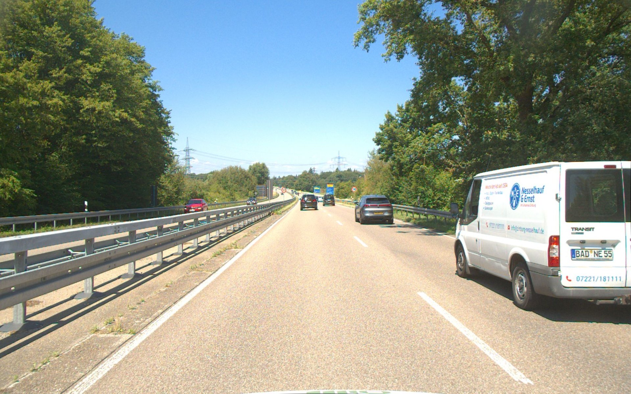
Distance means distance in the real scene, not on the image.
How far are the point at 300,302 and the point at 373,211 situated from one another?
65.0 ft

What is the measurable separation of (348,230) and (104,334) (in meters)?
17.8

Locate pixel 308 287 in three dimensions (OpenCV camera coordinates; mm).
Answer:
(-202, 1500, 8892)

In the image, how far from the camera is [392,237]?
19.7 m

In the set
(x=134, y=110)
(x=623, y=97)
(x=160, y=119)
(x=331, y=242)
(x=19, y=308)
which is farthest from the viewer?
(x=160, y=119)

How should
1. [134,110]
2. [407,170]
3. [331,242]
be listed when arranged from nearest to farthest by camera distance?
1. [331,242]
2. [134,110]
3. [407,170]

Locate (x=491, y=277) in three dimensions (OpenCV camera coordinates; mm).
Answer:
(2893, 1360, 9012)

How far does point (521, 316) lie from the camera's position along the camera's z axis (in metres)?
6.83

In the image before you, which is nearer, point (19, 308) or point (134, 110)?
point (19, 308)

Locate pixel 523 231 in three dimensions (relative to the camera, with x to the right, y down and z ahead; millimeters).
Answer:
(2849, 505, 7474)

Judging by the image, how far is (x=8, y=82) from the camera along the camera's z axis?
28.8 meters

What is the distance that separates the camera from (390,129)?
51.8 m

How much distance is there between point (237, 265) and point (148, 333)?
5911mm

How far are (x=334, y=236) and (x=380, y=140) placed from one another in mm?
36536

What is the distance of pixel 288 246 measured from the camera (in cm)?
1606

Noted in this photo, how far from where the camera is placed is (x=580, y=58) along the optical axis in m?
18.5

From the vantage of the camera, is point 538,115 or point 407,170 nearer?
point 538,115

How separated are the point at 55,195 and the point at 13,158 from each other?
3596mm

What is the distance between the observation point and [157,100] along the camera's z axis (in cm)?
4584

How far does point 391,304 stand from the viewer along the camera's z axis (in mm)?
7431

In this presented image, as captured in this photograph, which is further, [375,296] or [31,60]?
[31,60]

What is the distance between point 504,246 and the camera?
8.17 metres

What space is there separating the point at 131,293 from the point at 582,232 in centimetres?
650
